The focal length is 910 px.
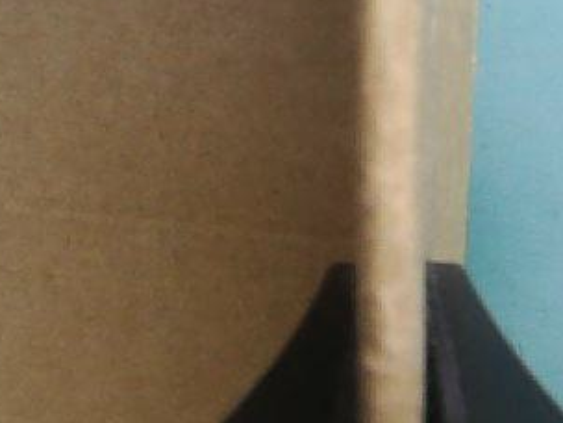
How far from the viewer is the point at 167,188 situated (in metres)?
0.172

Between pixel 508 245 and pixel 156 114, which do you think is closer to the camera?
pixel 156 114

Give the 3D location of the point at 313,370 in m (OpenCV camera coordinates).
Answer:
(0.003, 0.015, 0.093)

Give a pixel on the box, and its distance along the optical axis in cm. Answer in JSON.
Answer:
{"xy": [75, 58], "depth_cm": 16.7}

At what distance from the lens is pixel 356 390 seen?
0.292 feet

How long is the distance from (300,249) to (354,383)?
0.271 feet

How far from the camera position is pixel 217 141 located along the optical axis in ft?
0.551

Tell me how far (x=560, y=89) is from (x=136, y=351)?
138 millimetres

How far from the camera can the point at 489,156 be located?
0.254m

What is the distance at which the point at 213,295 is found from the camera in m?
0.178

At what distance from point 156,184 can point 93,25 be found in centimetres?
3.1

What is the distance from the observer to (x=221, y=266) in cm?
17.6

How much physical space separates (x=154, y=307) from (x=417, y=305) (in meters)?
0.106

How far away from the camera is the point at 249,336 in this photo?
0.181 metres

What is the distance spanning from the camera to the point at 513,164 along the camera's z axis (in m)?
0.253

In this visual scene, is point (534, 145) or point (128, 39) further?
point (534, 145)

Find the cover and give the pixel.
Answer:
[391,95]

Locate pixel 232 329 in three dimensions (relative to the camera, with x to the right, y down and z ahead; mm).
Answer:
(-9, 22, 180)
